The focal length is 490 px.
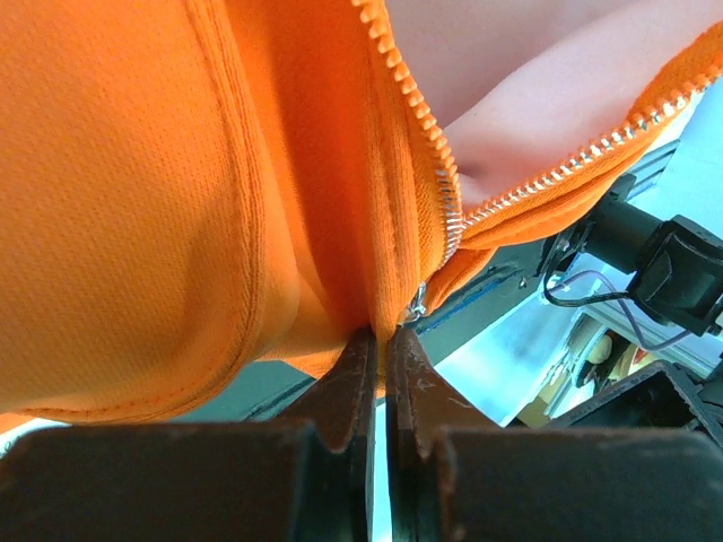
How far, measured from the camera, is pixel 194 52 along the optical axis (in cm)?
9.1

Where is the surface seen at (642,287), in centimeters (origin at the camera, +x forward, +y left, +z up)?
(43.4, -26.3, -1.5)

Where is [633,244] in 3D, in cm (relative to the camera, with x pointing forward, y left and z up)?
(44.3, -25.9, 2.5)

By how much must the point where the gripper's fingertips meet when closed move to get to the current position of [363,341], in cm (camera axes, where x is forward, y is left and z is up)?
(-2.6, 0.8, 0.3)

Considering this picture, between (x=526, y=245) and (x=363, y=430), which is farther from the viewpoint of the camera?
(x=526, y=245)

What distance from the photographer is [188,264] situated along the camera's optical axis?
0.347 ft

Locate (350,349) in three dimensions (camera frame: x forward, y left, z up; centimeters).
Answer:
(11.7, 0.2, -1.9)

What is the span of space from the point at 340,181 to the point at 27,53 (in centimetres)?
5.8

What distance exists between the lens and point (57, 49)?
81 millimetres

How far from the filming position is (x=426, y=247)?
0.12 m

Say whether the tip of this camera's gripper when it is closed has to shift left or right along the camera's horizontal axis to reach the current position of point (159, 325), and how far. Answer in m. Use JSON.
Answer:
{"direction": "left", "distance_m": 0.052}

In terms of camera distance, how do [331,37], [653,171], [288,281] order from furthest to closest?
[653,171]
[288,281]
[331,37]

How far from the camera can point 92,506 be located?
0.03 m

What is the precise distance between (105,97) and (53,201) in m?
0.02

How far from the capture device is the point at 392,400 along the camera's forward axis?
88 mm

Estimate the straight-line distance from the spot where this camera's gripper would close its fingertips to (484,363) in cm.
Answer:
37.7

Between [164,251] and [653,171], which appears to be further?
[653,171]

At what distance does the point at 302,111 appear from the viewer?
0.10 meters

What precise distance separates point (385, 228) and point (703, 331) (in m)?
0.42

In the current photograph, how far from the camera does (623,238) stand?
0.45 m

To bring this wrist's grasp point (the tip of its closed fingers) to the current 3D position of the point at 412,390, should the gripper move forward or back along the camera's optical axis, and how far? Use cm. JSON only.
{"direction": "back", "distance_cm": 5.9}

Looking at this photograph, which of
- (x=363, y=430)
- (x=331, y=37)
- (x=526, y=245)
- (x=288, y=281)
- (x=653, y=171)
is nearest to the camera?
(x=363, y=430)

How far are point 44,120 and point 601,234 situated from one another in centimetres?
47.8

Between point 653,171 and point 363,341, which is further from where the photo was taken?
point 653,171

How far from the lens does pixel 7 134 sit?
81 millimetres

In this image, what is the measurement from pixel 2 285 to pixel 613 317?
86.1 cm

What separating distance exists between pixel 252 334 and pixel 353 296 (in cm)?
2.8
